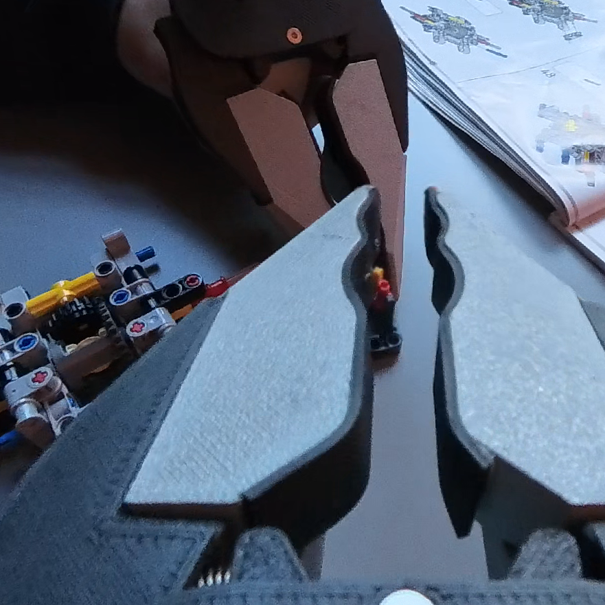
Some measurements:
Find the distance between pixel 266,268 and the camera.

I'd estimate 106 mm.

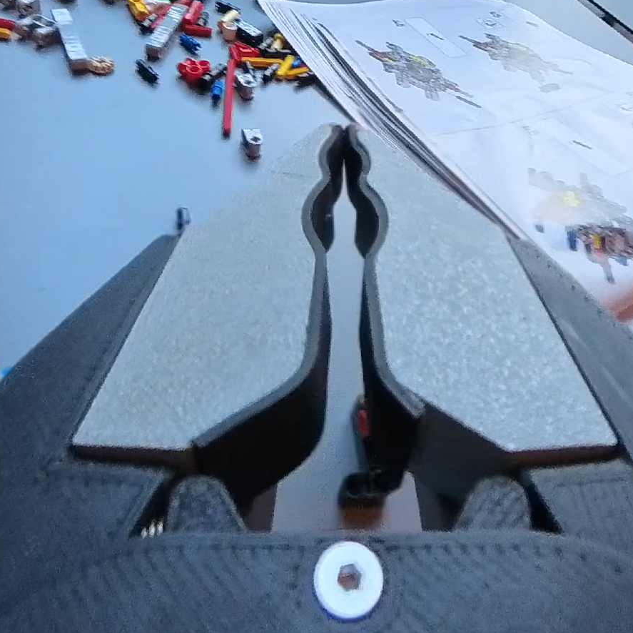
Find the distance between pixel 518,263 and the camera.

I'd estimate 90 mm.

